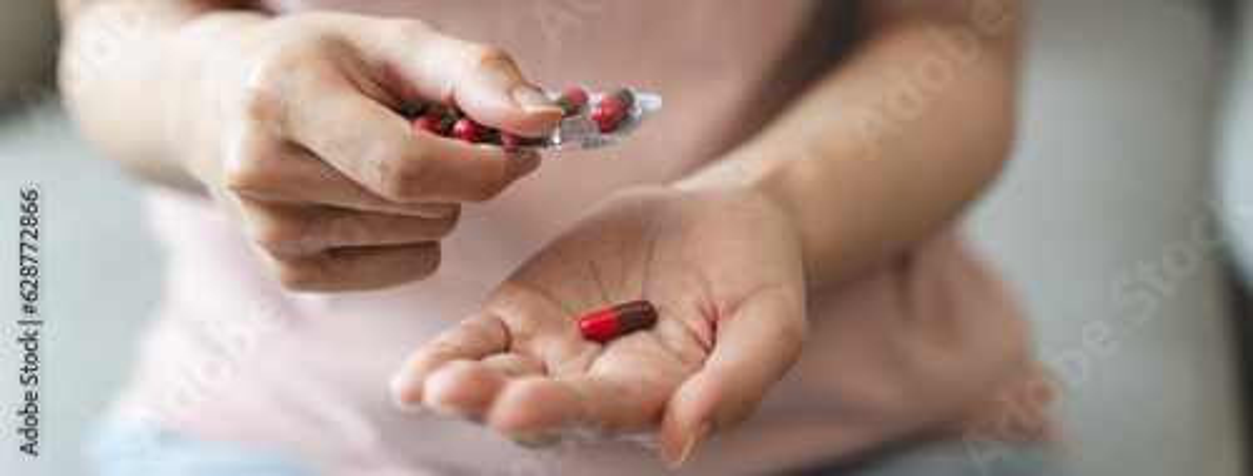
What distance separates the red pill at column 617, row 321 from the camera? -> 44.3 centimetres
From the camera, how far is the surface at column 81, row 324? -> 56.8 centimetres
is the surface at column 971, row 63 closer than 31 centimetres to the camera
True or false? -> false
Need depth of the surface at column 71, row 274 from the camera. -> 56.6 centimetres
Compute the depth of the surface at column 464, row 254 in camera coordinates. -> 53.6 centimetres
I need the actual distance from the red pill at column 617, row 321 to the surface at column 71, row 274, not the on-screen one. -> 22.7 centimetres
